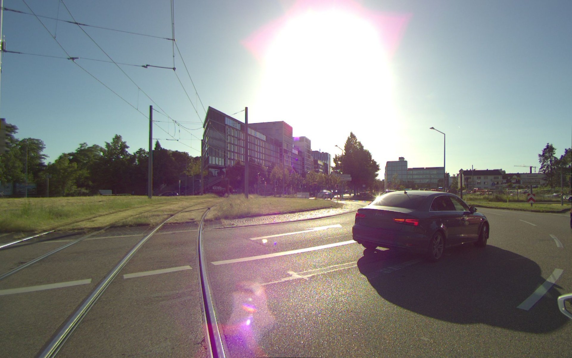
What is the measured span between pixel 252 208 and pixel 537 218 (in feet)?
46.7

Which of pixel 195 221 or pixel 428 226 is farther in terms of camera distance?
pixel 195 221

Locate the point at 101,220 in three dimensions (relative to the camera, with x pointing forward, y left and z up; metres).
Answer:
(11.58, 7.37, -1.51)

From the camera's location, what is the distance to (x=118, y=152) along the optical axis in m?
63.3

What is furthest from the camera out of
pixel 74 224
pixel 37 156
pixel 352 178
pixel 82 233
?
pixel 37 156

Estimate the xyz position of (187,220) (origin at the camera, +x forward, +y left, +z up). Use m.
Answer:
(11.66, 4.00, -1.48)

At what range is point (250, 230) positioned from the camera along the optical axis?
9484 millimetres

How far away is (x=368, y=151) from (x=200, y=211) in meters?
59.9

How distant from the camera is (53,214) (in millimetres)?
12653

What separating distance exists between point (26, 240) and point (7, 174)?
77.6 metres

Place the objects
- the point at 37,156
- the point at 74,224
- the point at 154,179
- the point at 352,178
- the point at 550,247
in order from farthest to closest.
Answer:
the point at 37,156 → the point at 352,178 → the point at 154,179 → the point at 74,224 → the point at 550,247

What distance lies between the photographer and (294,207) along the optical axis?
53.8ft

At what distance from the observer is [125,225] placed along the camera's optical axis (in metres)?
10.4

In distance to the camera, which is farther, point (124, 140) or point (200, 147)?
point (124, 140)

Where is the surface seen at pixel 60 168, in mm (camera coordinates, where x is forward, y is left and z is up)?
(58477, 45333, 2517)

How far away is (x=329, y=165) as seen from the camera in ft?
241

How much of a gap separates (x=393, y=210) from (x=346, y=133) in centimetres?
6832

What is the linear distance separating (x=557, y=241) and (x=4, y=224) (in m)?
16.2

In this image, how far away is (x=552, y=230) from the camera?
10023 mm

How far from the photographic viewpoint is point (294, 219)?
12549 millimetres

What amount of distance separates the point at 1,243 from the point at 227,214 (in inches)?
282

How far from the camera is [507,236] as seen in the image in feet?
29.4
